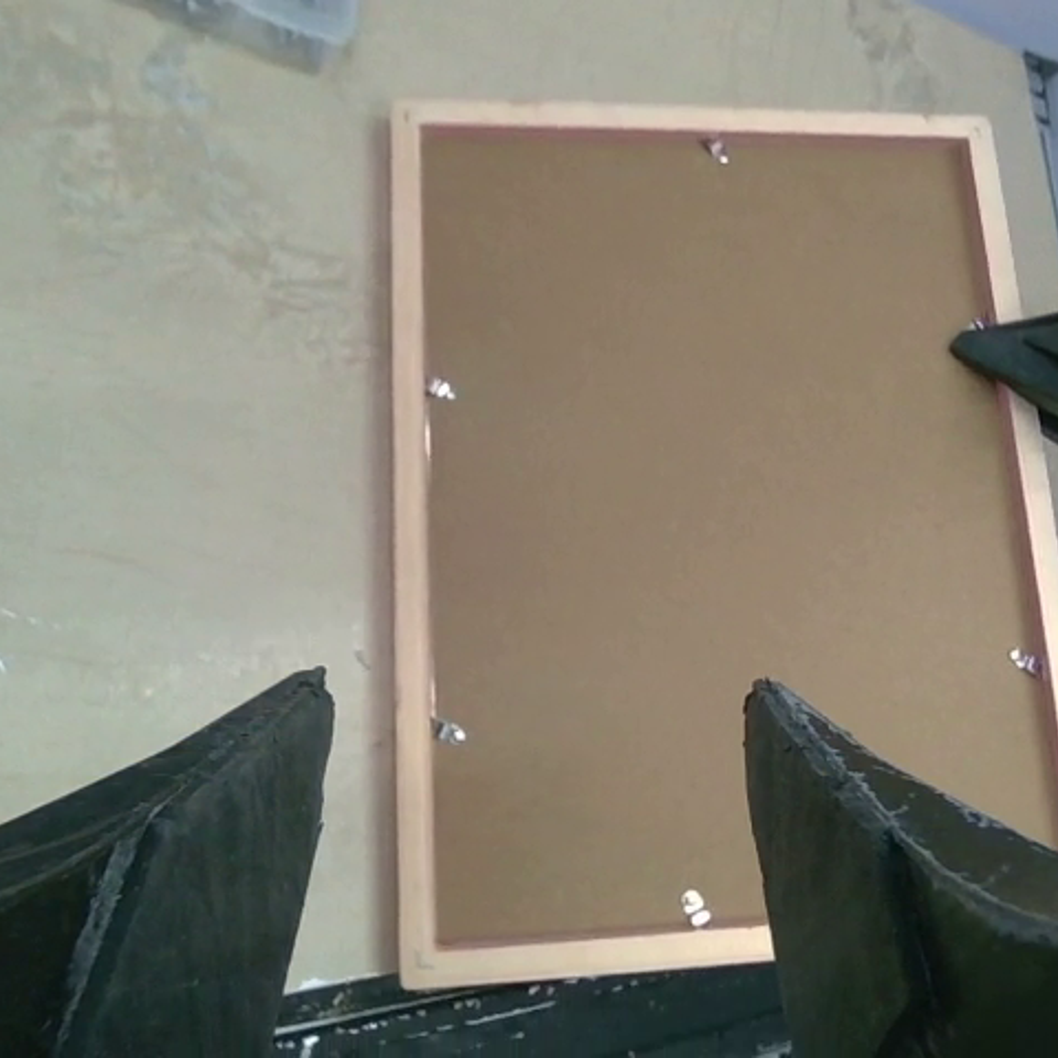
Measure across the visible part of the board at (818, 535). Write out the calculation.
Real size: about 34.6 cm
Opposite edges: (393, 545), (1054, 530)
Size in pixels = sqrt((1054 - 393)^2 + (545 - 530)^2) = 661 px
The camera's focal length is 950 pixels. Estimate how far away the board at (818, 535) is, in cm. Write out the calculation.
Depth = focal length * real size / size in pixels = 950 * 34.6 / 661 = 49.7 cm
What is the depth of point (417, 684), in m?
0.437
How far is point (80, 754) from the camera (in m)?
0.375
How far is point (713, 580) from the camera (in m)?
0.470
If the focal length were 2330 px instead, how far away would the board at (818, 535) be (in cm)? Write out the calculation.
Depth = focal length * real size / size in pixels = 2330 * 34.6 / 661 = 122.0 cm
